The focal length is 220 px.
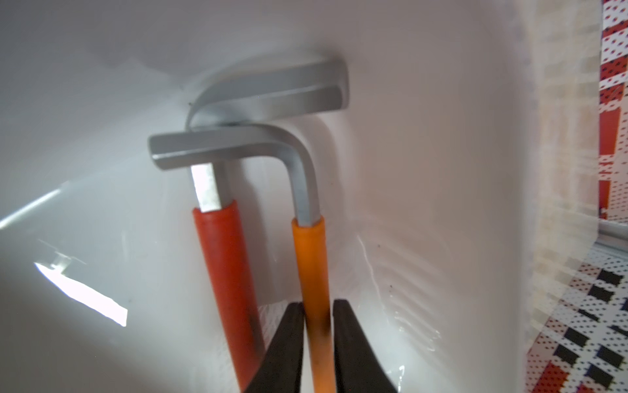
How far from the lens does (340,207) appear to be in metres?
0.107

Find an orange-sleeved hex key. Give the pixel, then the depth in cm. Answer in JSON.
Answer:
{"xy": [309, 258], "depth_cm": 7.5}

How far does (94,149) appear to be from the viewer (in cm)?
6.0

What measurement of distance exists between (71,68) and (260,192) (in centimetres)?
5.9

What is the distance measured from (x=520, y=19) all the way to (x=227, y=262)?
21.8 centimetres

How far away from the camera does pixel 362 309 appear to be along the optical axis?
0.131 meters

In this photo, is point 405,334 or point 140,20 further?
point 405,334

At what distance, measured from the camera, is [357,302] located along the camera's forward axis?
128mm

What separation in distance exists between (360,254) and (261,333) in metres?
0.060

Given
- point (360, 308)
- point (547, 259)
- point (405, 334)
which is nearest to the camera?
point (360, 308)

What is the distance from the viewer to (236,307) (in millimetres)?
79

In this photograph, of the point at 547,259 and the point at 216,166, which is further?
the point at 547,259

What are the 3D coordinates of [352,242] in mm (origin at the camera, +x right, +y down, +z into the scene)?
(20, 24, 116)

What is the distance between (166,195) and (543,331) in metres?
0.590

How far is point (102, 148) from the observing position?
0.200ft

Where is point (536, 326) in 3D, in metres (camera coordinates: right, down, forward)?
(0.324, 0.182, 0.321)

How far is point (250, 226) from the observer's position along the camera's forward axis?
8.9cm

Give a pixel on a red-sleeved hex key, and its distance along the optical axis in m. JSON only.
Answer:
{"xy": [224, 258], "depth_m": 0.073}

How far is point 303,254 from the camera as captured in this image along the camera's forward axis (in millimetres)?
75
